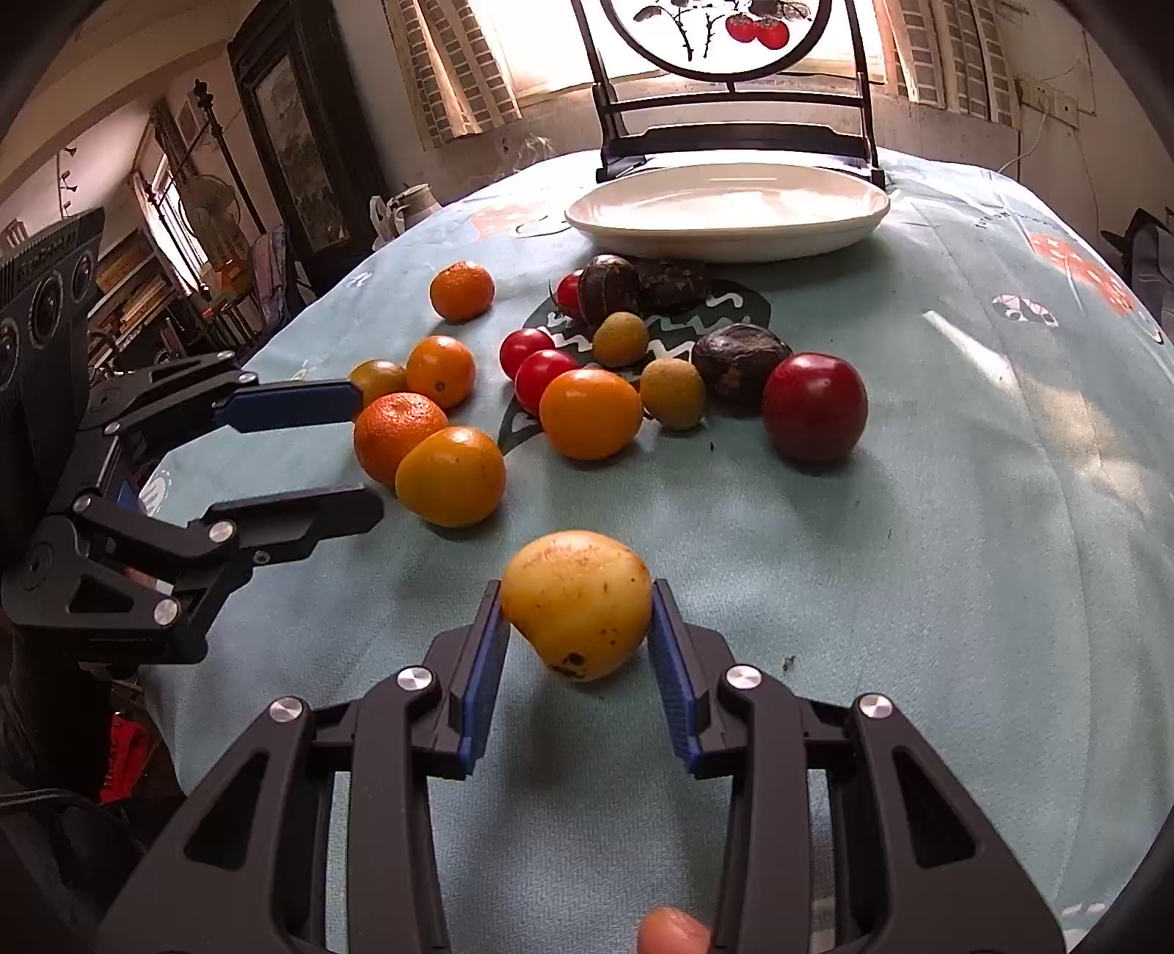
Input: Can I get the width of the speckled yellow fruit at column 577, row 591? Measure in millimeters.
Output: 33
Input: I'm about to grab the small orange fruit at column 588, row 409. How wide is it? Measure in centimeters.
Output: 3.5
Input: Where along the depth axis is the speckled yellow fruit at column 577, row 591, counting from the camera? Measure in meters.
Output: 0.099
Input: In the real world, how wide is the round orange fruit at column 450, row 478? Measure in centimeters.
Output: 3.7
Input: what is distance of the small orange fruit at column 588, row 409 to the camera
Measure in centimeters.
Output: 15.9
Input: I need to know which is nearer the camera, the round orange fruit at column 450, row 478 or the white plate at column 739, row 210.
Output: round orange fruit
